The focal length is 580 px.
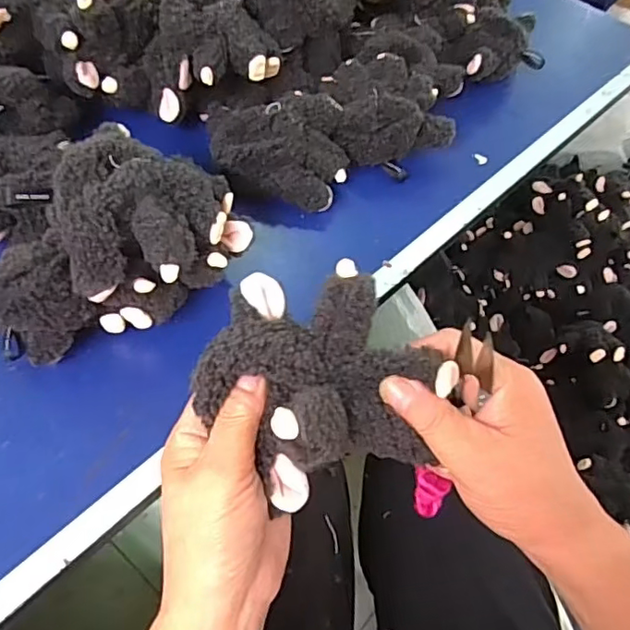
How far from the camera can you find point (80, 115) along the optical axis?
0.528 m

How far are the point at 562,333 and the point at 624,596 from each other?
0.734 metres

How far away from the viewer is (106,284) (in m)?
0.372

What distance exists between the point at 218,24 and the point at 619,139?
3.296 feet

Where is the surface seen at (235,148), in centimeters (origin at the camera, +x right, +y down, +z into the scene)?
(-6.9, -14.4, 50.1)

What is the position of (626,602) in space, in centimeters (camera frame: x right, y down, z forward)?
(15.4, 14.2, 28.7)

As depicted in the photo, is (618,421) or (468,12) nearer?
(468,12)

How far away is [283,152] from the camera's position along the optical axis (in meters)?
0.495

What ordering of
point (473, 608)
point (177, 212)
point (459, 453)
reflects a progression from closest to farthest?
1. point (459, 453)
2. point (177, 212)
3. point (473, 608)

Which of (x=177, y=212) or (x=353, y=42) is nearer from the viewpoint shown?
(x=177, y=212)

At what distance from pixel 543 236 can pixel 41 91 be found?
2.698 feet

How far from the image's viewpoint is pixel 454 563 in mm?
434

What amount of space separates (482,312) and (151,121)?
0.675 meters

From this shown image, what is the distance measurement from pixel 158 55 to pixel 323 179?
7.59 inches

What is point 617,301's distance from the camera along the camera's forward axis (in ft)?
3.181

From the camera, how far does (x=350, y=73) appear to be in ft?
1.769

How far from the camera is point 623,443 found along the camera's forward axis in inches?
34.86

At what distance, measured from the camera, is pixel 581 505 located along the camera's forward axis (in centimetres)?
28.0

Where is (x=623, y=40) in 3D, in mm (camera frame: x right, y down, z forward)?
(380, -339, 715)

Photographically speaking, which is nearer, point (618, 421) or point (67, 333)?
point (67, 333)

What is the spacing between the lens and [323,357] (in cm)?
29.5

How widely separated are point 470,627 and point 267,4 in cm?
55.3

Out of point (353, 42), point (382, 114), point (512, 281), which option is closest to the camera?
point (382, 114)
